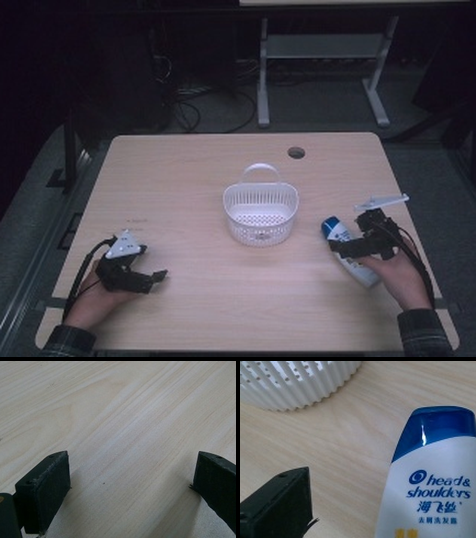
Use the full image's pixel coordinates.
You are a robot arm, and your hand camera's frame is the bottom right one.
So how far is the basket at <283, 365> from the bottle at <434, 493>? (in meters) Number only.
0.12
How far is the bottle at <434, 493> from me, looking through this camera? (in meters) Number only.
0.12
how far is it the spot at pixel <424, 366> to the spot at pixel <447, 424>
(in meters) Number only.
0.08
From this vantage point, how far off is the basket at <283, 365>? (in meters) Number only.
0.16
Say the depth of the spot at pixel <316, 427>. (in meters) Number only.
0.19
At what distance from the camera does the spot at pixel <429, 500> appear? (in meters) Number only.
0.12
Report the depth value at the spot at pixel <447, 424>. (in meters) Number only.
0.13
what depth is the spot at pixel <424, 366> at
(in meters) Number only.
0.20
